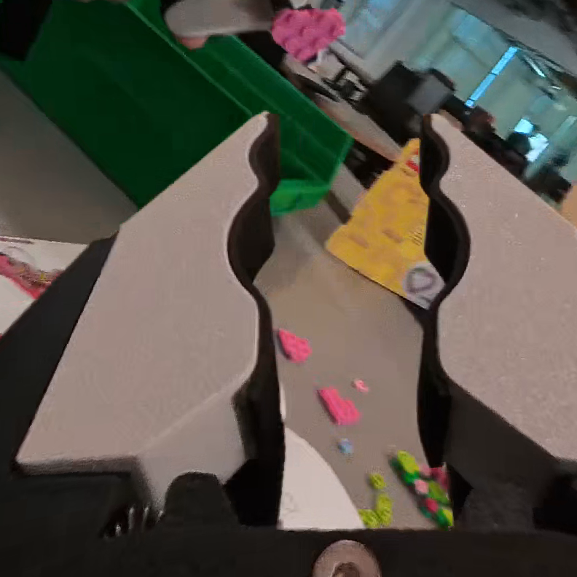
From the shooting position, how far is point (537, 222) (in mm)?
93

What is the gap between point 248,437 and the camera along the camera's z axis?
7.9 centimetres

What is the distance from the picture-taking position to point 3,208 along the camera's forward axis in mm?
314

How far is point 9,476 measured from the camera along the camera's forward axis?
0.07 m

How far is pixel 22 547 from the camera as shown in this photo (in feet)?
0.21

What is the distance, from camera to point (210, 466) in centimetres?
7.7

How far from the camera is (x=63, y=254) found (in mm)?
308

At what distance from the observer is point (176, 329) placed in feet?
0.27
